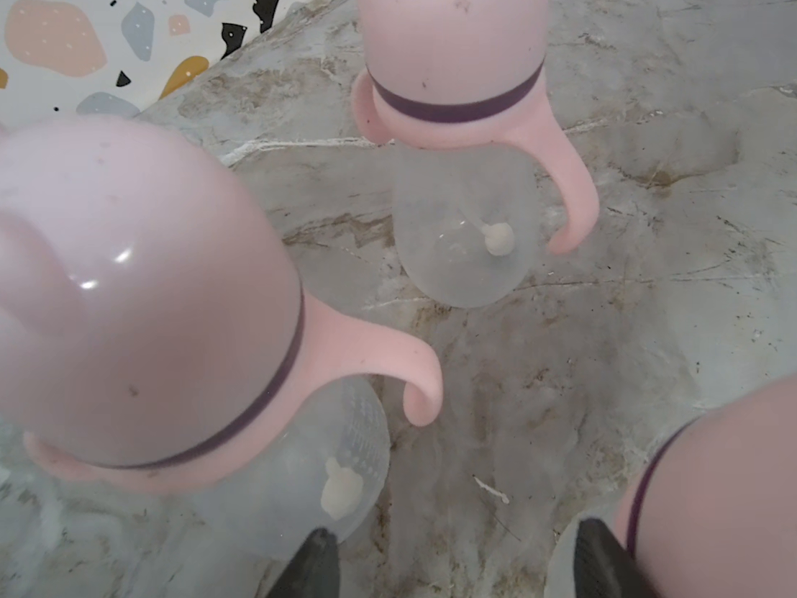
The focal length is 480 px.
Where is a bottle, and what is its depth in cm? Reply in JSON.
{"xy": [449, 91], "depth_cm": 15.0}
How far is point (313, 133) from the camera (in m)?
0.372
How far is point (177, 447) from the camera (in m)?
0.102
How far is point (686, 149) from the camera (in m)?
0.334
